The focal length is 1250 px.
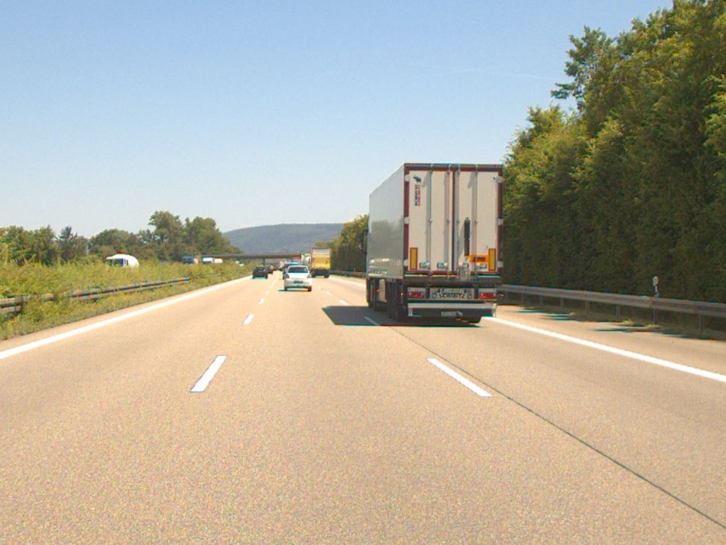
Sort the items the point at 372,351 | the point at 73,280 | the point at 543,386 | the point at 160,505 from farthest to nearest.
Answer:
the point at 73,280
the point at 372,351
the point at 543,386
the point at 160,505

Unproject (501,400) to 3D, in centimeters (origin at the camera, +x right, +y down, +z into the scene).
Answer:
(160, 140, 1451)

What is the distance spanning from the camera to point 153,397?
14.4m

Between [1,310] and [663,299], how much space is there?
1810 centimetres

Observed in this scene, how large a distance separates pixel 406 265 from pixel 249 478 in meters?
22.7

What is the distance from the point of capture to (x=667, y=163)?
3885 cm

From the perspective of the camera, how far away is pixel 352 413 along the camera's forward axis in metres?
13.1

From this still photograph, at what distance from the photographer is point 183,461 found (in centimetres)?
973

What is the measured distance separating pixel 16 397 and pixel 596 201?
3898cm

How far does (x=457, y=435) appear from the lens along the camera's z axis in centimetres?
1164

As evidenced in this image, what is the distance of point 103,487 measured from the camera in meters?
8.53

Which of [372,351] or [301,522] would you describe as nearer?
[301,522]

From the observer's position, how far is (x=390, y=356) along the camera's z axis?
21450 millimetres

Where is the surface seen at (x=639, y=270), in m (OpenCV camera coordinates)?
(9.97, -0.08, 45.50)

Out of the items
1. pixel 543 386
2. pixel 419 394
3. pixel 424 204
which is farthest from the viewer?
pixel 424 204

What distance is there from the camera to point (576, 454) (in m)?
10.5

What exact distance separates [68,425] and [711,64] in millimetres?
30305

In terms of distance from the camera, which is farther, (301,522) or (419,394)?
(419,394)

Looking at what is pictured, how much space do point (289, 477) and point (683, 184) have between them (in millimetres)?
32407

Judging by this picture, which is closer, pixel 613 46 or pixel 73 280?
pixel 73 280

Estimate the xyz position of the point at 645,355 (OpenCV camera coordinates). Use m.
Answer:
(5.03, 1.41, 22.54)

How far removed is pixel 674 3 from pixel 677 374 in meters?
28.3

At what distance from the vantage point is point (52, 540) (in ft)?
22.5
